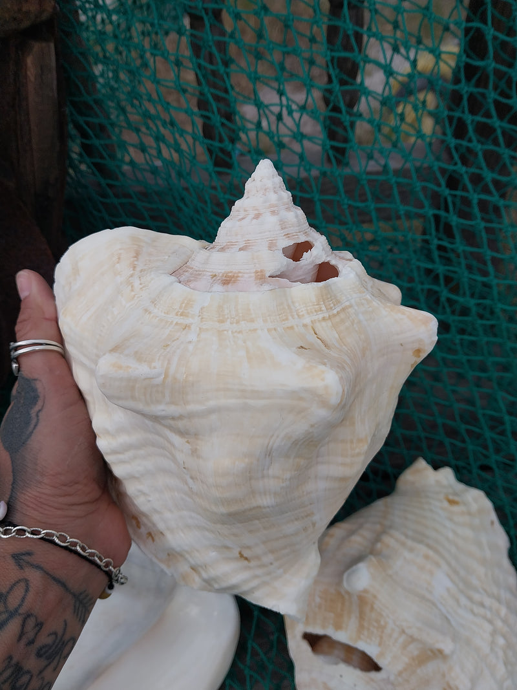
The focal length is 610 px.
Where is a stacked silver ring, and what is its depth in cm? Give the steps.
Location: (31, 348)
Edges: (11, 355), (59, 343)
Size in the image = sqrt((59 - 11)**2 + (355 - 343)**2) = 49 px
Physical size ~ 2.2 cm
Depth = focal length * physical size / size in the image = 610 * 2.2 / 49 = 27.4 cm
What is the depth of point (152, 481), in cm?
25.6
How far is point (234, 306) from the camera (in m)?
0.23
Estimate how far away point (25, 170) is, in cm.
34.0
